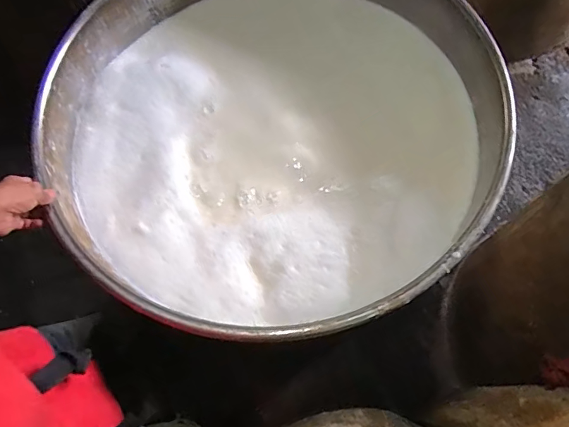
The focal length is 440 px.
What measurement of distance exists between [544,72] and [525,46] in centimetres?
12.5

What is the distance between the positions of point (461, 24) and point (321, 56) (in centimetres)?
26.9

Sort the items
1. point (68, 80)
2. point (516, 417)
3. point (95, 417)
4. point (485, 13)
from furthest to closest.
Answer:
point (485, 13) > point (68, 80) > point (516, 417) > point (95, 417)

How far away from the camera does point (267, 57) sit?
0.880 meters

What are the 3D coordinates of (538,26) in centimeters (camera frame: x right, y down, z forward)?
(96.5, -71.4, 158.9)

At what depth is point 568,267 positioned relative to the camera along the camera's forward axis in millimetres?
693

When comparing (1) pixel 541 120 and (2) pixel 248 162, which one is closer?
(2) pixel 248 162

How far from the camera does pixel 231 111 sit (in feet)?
2.738

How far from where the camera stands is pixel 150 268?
73.2cm

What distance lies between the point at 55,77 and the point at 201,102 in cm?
25.4

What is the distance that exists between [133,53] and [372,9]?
1.645 ft

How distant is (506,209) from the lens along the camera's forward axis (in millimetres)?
1404

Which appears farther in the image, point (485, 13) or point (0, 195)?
point (485, 13)

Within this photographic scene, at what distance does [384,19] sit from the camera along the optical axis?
0.846 metres

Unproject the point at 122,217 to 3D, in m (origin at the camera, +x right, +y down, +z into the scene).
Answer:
(-0.277, 0.003, 0.752)

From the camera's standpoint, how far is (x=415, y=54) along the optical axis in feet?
2.773

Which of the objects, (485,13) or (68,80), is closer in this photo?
(68,80)

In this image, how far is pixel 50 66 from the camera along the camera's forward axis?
71.3cm

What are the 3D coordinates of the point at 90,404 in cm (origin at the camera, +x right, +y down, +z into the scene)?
(-24.1, 23.3, 56.8)

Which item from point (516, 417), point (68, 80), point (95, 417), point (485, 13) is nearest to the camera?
point (95, 417)

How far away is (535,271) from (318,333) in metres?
0.466

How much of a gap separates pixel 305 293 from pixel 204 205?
0.237 m

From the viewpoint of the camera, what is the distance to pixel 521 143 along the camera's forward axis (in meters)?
1.546
